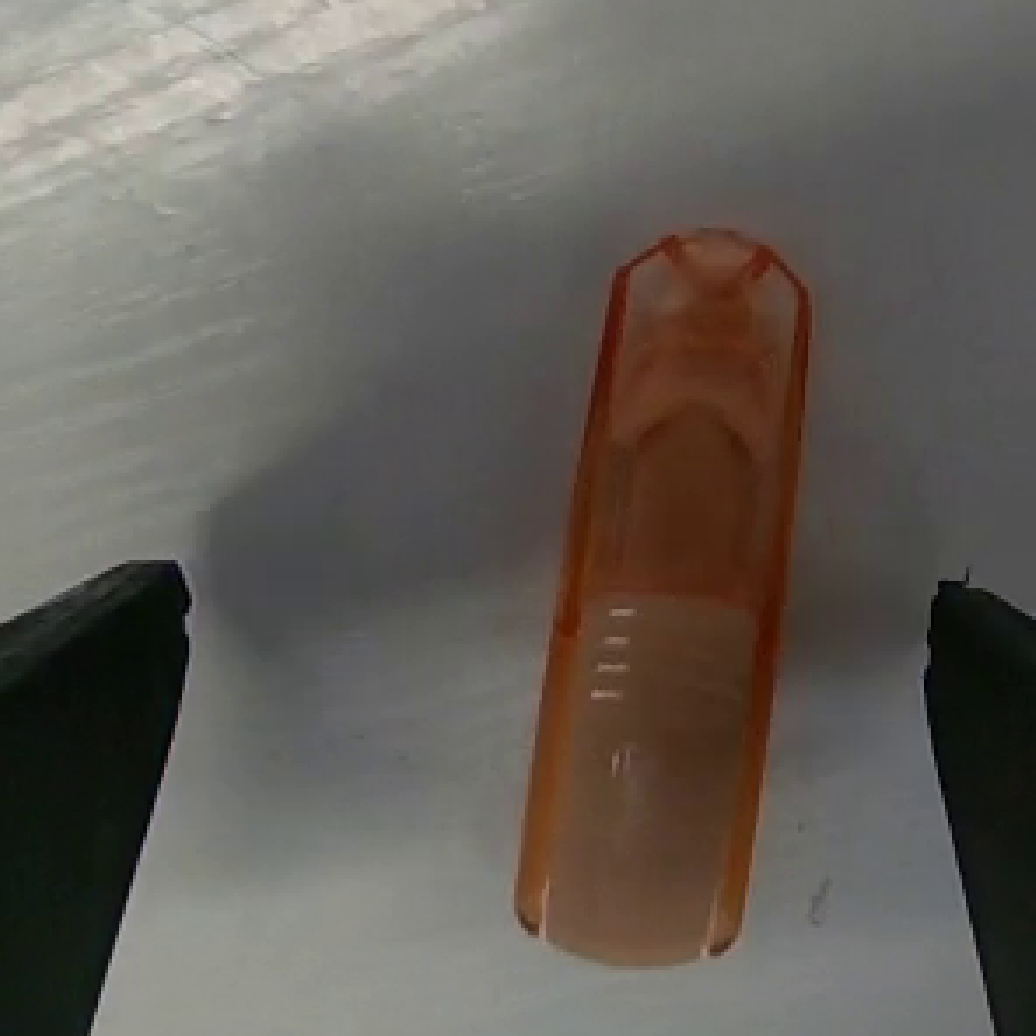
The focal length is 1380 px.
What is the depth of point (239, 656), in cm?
16.1
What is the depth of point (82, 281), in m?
0.147
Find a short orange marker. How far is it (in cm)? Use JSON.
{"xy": [670, 687], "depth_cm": 14.8}
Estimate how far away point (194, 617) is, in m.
0.160
